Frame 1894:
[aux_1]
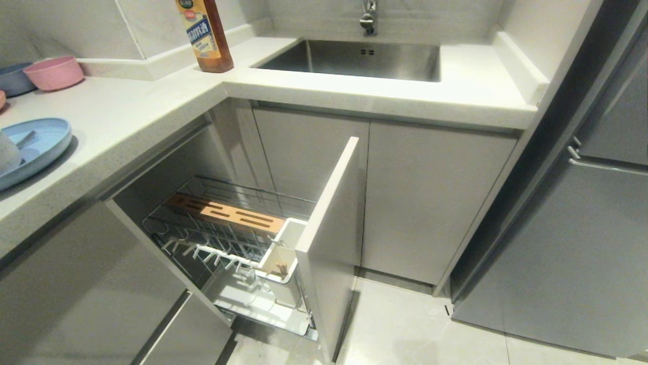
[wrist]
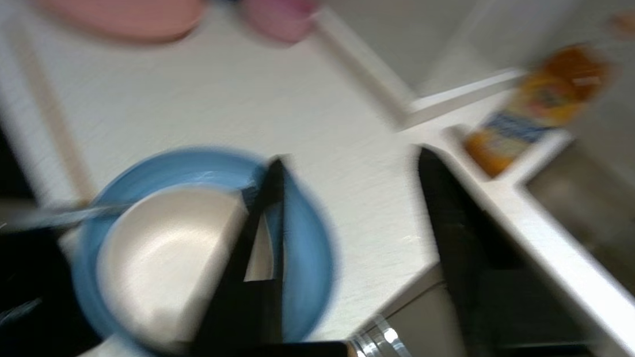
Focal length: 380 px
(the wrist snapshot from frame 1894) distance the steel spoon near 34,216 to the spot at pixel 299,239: 0.204 m
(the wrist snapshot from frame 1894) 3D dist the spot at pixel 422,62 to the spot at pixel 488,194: 0.211 m
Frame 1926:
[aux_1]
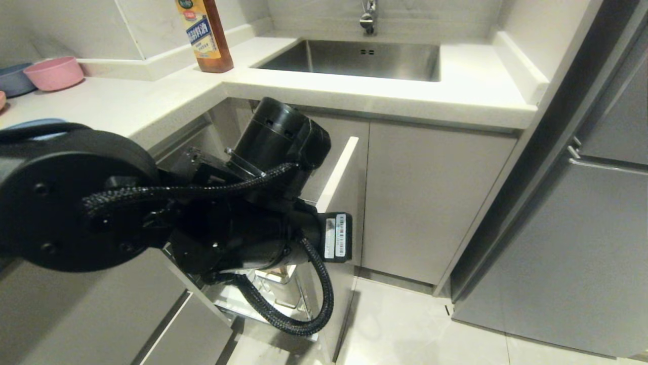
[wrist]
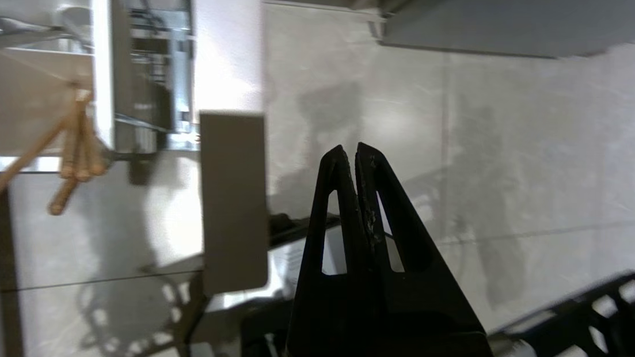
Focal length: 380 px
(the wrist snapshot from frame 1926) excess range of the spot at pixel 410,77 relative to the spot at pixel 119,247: 0.154 m
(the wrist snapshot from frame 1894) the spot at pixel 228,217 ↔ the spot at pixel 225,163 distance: 0.066 m
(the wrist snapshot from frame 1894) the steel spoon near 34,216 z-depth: 0.280 m
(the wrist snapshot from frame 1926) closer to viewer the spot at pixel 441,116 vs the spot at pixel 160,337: The spot at pixel 160,337
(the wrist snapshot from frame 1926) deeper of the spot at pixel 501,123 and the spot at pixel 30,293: The spot at pixel 501,123
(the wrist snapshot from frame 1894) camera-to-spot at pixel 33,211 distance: 0.283 m
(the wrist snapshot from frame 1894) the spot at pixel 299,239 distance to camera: 0.338 m
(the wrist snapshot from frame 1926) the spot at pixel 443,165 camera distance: 1.004 m
